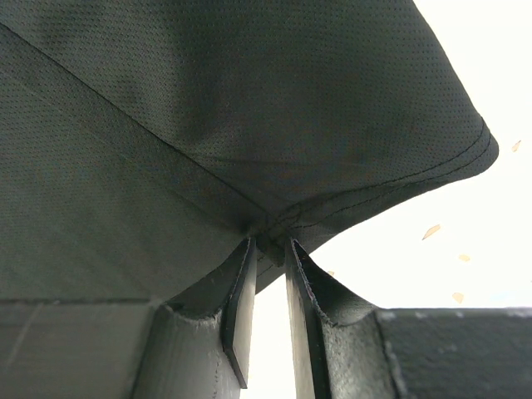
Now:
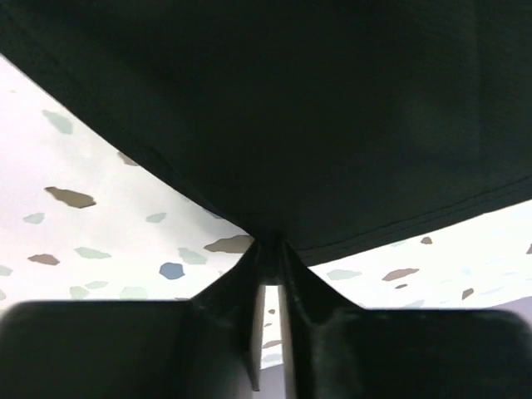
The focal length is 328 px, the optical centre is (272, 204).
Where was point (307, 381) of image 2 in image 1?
on the gripper
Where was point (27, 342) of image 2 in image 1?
on the gripper
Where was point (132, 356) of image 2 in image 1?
on the gripper
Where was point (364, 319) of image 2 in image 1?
on the gripper
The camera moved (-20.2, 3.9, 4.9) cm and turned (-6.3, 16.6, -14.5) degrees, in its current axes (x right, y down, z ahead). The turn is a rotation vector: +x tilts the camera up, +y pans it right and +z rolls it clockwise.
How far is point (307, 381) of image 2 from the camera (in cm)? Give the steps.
Same point in image 1: it moves with the camera, so can't triangulate
Depth by eye ~ 6.3 cm
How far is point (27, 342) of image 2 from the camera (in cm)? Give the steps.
Same point in image 1: it moves with the camera, so can't triangulate
Depth by eye ~ 3.1 cm
